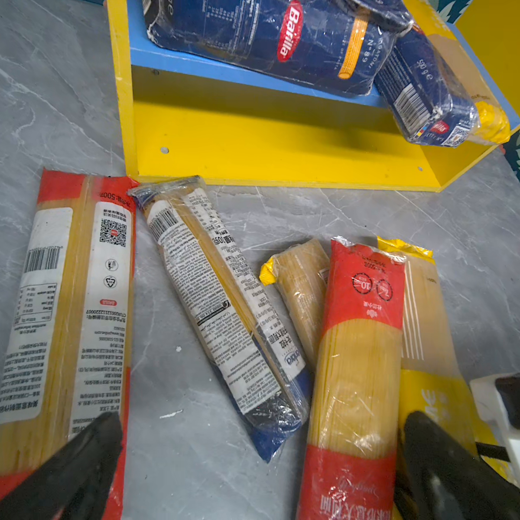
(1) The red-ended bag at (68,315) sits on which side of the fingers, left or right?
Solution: I'd say left.
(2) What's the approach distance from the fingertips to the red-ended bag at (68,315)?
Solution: Estimated 12.7 centimeters.
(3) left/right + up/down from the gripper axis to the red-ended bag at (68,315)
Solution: Move 15.1 centimeters to the left and 4.9 centimeters down.
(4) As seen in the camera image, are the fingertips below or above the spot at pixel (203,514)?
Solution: In the camera image, the fingertips are above the spot at pixel (203,514).
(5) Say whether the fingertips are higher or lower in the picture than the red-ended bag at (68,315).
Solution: The fingertips are lower in the picture.
